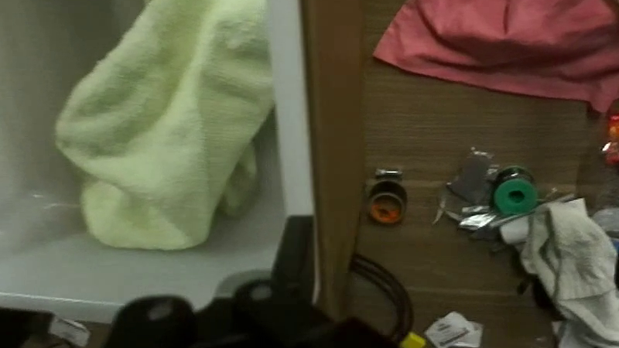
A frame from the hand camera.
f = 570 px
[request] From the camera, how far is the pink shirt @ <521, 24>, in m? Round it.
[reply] 0.54 m
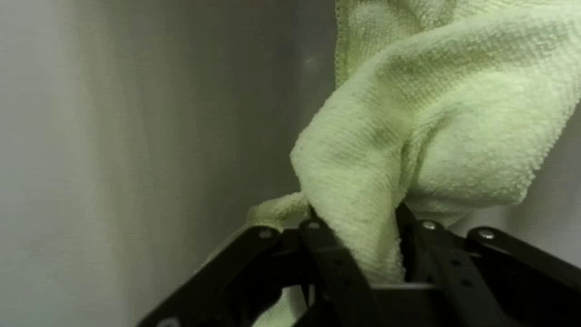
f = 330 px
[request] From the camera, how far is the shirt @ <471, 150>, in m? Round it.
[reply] 0.12 m
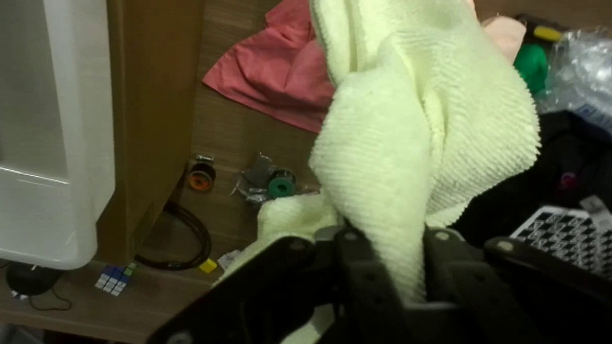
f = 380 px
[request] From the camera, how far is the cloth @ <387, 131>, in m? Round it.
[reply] 0.14 m
